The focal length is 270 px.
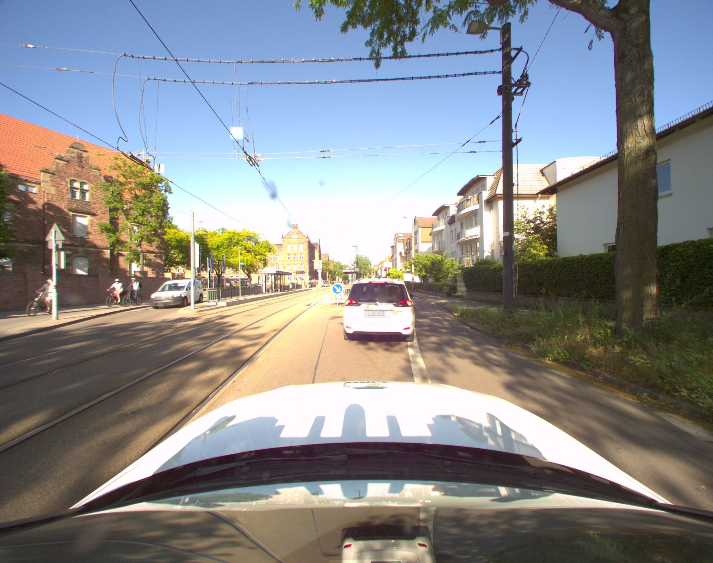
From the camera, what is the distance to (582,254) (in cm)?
971

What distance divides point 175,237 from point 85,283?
41871 mm

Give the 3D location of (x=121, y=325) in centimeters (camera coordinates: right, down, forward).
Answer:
(-925, 173, 1028)

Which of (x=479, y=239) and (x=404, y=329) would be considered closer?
(x=404, y=329)

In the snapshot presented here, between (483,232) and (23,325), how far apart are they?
28.9 metres

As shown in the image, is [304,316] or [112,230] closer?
[304,316]

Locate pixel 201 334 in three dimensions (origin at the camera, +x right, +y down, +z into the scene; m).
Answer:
(-4.99, 1.67, 8.33)

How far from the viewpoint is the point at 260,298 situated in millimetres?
24280

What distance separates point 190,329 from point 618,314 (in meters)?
11.5

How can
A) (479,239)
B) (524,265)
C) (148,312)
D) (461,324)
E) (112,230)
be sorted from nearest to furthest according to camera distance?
(461,324)
(524,265)
(148,312)
(479,239)
(112,230)

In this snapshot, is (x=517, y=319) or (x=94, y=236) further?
(x=94, y=236)

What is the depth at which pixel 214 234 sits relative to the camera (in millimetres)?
58756

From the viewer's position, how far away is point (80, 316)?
12.7 metres

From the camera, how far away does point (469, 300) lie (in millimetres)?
18082

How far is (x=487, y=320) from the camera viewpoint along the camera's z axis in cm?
916

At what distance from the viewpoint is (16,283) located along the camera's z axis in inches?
578

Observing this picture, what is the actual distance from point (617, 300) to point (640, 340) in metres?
1.20

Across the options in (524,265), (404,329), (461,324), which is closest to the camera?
(404,329)

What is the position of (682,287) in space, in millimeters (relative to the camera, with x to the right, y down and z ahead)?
(7883, 193, 6550)

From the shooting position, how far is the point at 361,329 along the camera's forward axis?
20.6ft

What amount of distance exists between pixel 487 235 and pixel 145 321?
25.3 meters

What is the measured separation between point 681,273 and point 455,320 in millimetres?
5990

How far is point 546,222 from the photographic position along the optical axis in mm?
19593
